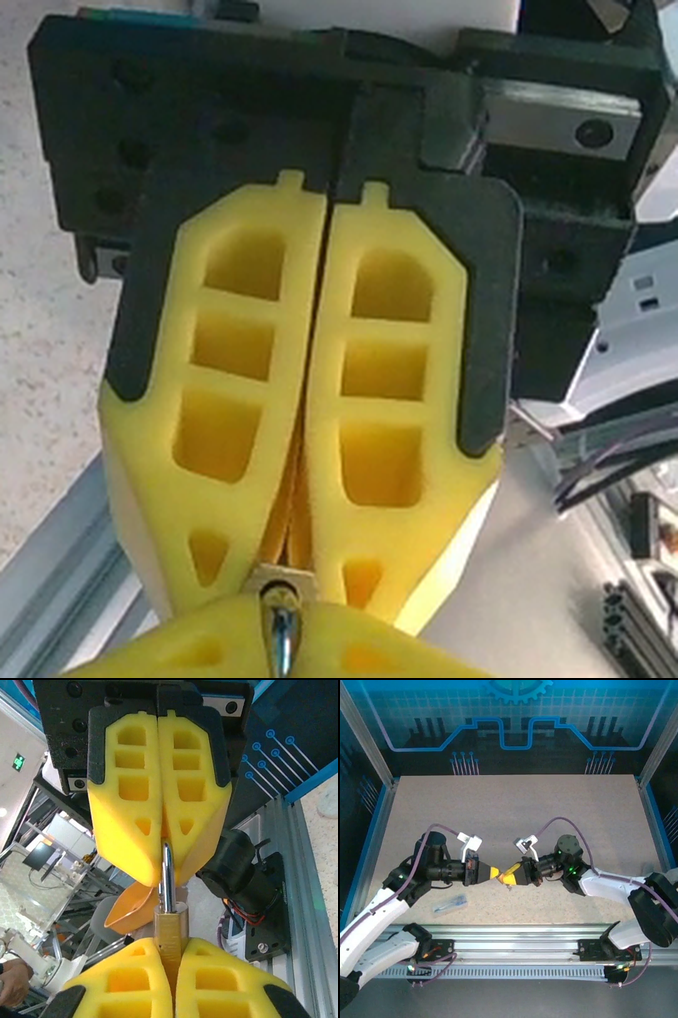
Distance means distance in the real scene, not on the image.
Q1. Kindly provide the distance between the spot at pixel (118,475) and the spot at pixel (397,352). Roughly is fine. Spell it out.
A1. Four centimetres.

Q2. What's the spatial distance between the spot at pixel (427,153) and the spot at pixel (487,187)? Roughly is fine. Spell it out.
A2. One centimetre.

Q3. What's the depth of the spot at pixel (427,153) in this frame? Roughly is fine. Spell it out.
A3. Fourteen centimetres.

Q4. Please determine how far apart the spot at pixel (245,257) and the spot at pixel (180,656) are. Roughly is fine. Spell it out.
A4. Seven centimetres.

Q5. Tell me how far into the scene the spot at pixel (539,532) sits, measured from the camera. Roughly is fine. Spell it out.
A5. Seventy-nine centimetres.

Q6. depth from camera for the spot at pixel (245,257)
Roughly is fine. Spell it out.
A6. Thirteen centimetres.

